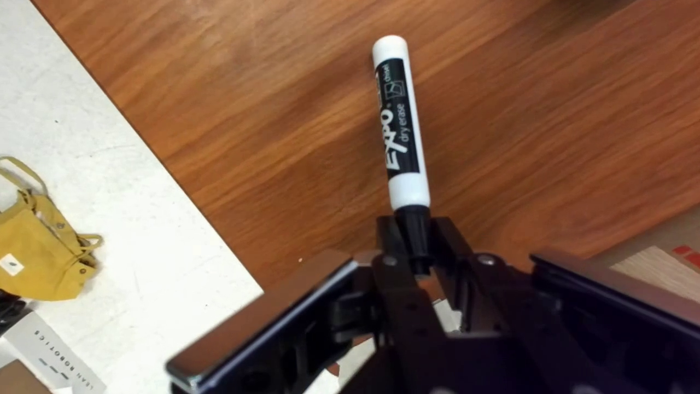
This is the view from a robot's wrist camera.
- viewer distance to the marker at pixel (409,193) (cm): 17
